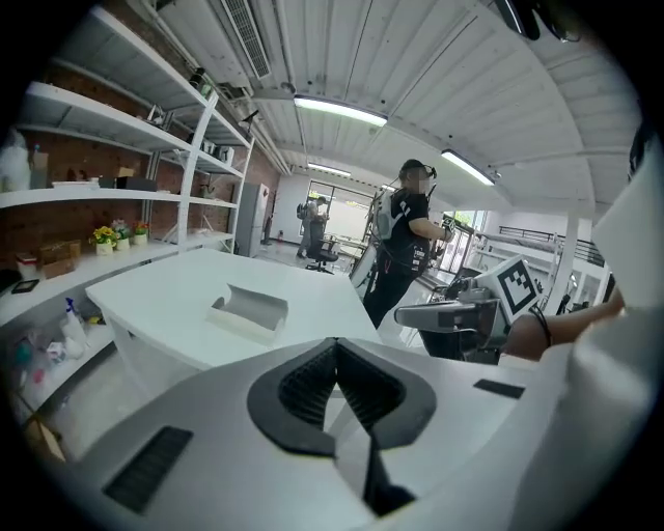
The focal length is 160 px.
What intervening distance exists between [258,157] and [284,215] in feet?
6.863

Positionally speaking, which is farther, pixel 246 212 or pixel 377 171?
pixel 377 171

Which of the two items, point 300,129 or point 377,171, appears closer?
point 300,129

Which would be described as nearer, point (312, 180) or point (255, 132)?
point (255, 132)

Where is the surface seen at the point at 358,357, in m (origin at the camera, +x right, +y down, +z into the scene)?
(0.015, 0.056, 0.084)

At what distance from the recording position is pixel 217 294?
37.9 centimetres

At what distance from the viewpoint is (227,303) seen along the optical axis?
1.154ft

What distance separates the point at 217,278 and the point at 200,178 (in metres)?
2.310

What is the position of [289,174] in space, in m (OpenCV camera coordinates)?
(-1.432, -2.925, 4.681)

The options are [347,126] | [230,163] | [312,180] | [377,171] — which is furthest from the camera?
[312,180]

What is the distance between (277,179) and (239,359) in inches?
228.73

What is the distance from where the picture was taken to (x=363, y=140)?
2.687 metres

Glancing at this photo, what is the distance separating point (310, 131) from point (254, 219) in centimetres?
219.6

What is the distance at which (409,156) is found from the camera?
273.2 cm

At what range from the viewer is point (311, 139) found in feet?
9.976

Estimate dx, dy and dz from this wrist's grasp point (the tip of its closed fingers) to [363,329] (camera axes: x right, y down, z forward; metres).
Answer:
(0.074, 0.126, 0.291)

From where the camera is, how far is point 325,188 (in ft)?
15.896

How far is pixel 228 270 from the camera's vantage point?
540mm

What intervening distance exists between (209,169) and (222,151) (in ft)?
1.278

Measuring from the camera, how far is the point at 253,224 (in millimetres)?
2798

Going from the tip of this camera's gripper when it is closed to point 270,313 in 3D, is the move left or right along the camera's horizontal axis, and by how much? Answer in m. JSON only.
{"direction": "left", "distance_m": 0.161}

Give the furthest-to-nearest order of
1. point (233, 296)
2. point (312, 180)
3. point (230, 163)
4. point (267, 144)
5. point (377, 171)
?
point (312, 180) → point (377, 171) → point (267, 144) → point (230, 163) → point (233, 296)

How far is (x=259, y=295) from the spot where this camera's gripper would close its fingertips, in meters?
0.291

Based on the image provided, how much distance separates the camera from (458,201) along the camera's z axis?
4005 mm

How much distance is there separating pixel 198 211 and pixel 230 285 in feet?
7.977

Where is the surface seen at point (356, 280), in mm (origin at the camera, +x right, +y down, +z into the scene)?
(179, 136, 1202)

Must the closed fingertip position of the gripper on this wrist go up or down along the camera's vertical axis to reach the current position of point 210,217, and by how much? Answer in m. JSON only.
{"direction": "up", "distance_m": 0.833}
